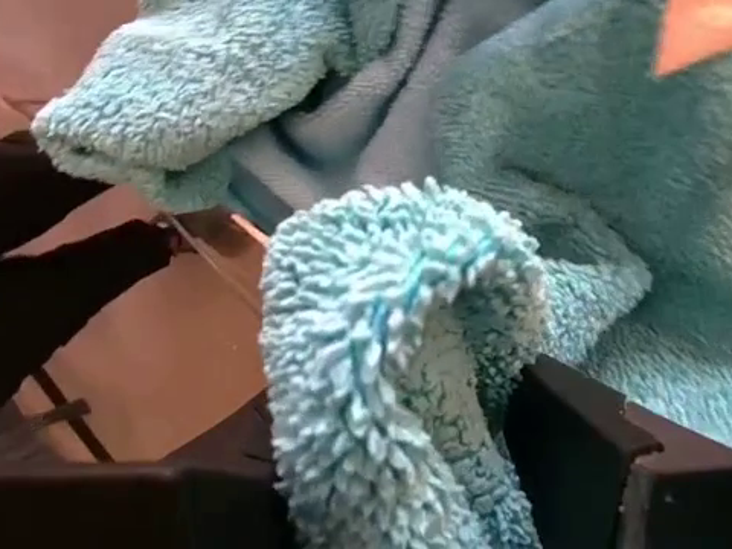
Looking at point 690,209 and point 653,438, what sits nearer the lens is point 653,438.
The distance separating point 67,394 and point 84,385 is roughly 3 inches.
Point 653,438 and point 72,383 sit about 64 inches from each other.
Looking through the camera, point 561,424 is about 3 inches away.
The image puts point 84,385 at a depth of 55 inches.
Point 511,194 and point 690,209 are 2 inches apart.
